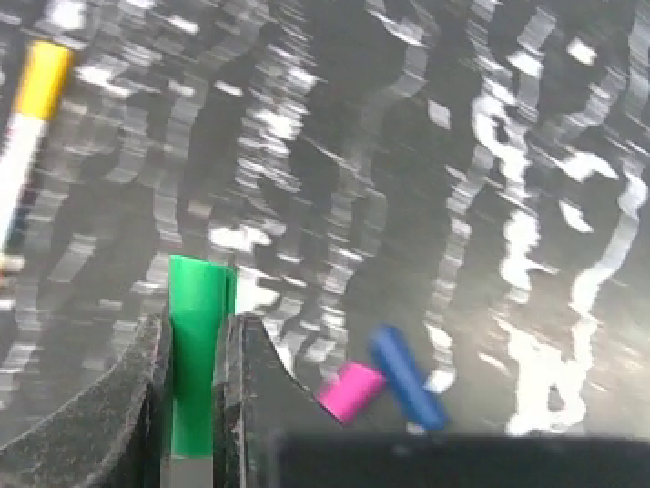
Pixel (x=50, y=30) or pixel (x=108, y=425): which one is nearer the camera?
pixel (x=108, y=425)

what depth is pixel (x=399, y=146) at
12.3 in

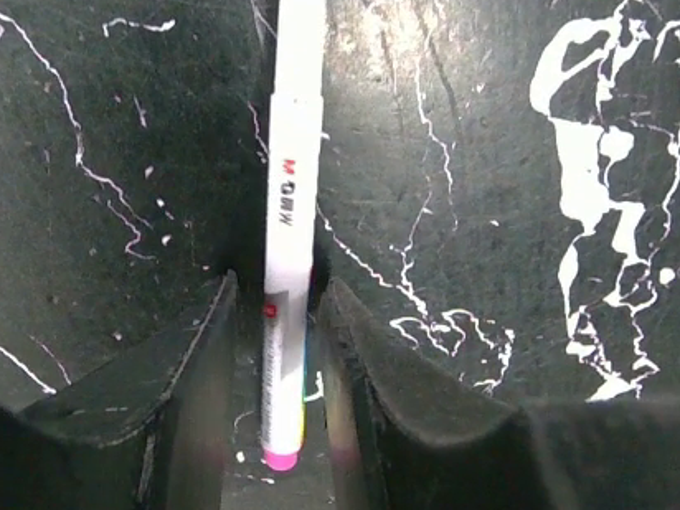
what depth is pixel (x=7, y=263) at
5.3 in

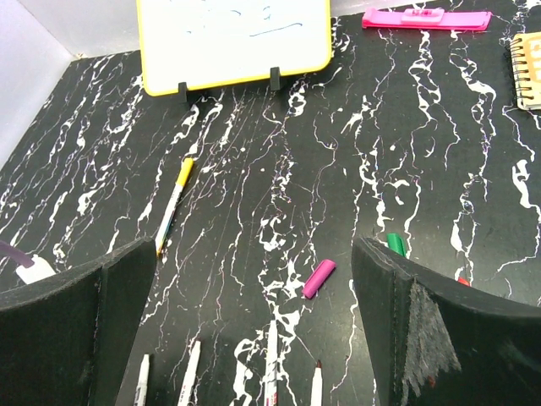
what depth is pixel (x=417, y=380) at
3.4 in

